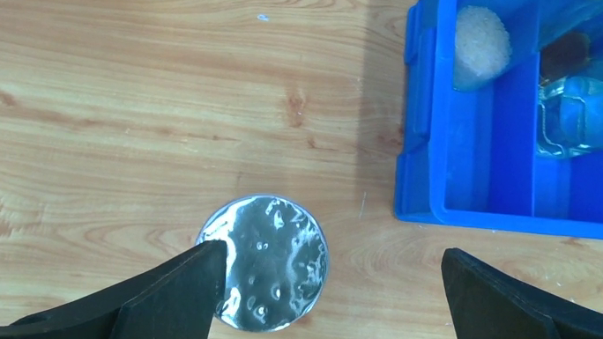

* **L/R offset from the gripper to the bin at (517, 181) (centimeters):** right 14.4
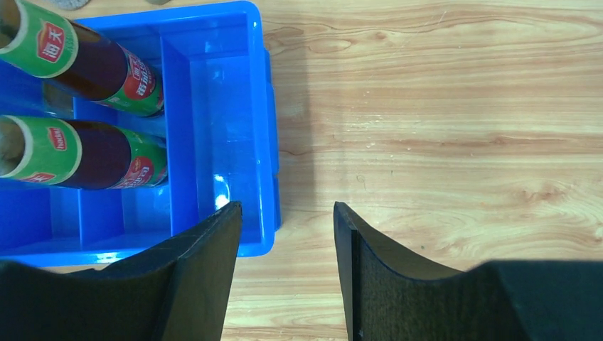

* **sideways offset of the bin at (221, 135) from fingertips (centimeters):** left 7.4
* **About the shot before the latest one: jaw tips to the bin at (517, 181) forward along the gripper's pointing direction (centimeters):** 12.8
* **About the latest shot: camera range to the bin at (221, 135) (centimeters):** 32.0
